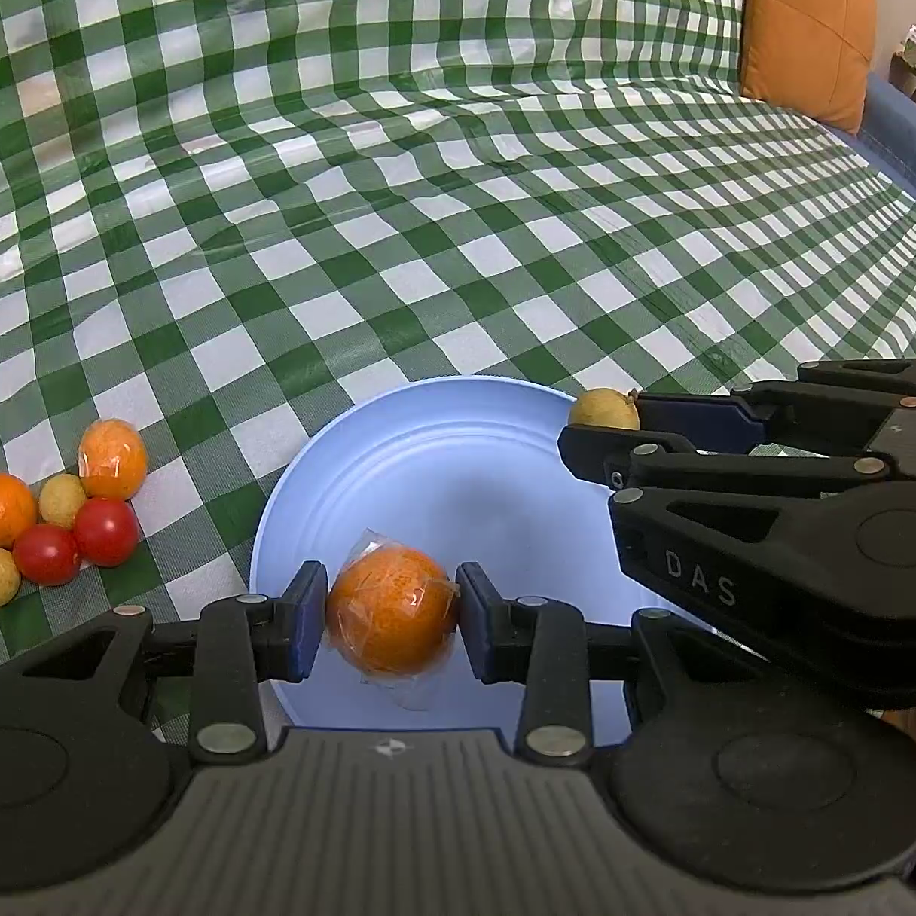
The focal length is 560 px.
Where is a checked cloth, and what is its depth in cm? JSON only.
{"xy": [211, 193], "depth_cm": 37.1}
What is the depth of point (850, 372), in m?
0.130
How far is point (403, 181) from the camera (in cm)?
39.6
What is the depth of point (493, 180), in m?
0.409
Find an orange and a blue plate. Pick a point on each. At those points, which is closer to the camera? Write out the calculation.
Orange: pixel (391, 615), depth: about 13.3 cm
Blue plate: pixel (453, 468), depth: about 26.5 cm
Comparison: 13.3 < 26.5
Closer to the camera: orange
